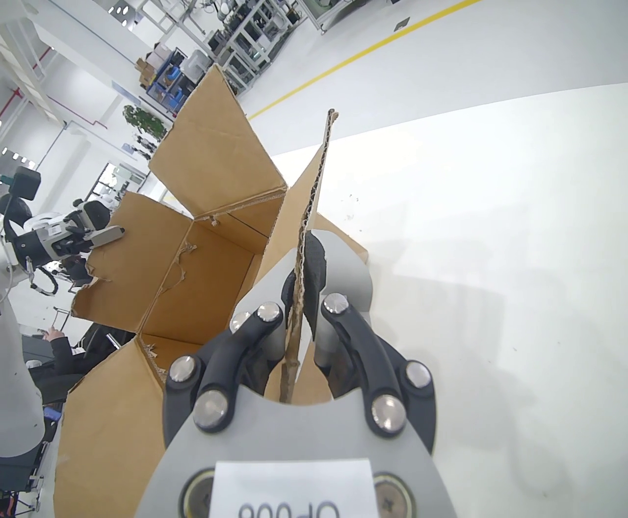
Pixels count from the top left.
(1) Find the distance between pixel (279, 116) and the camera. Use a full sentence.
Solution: From the lens, pixel (279, 116) is about 270.7 centimetres away.
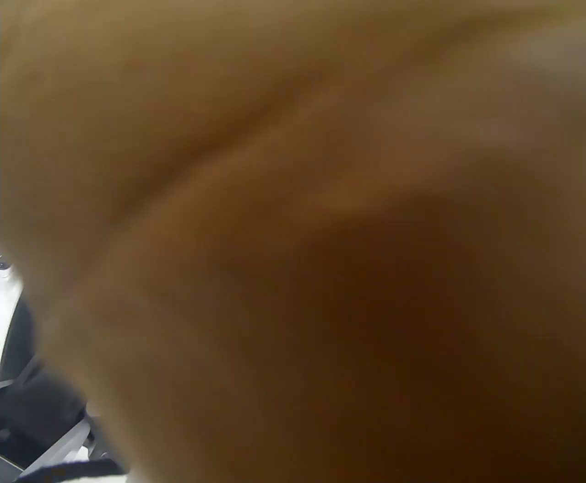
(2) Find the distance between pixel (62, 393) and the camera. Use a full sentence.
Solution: From the lens, pixel (62, 393) is about 44.5 centimetres away.
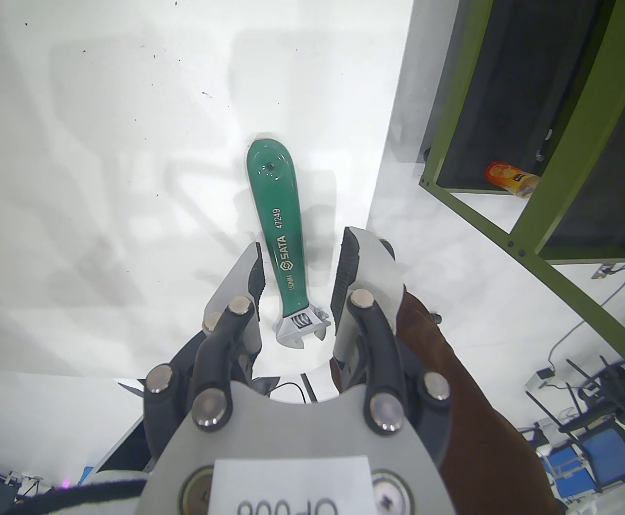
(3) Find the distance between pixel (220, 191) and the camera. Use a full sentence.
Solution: From the lens, pixel (220, 191) is about 11.5 centimetres away.
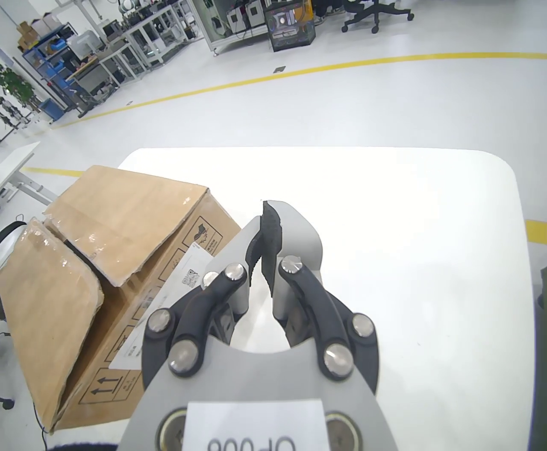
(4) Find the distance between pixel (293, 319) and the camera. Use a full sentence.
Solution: From the lens, pixel (293, 319) is about 8.9 centimetres away.
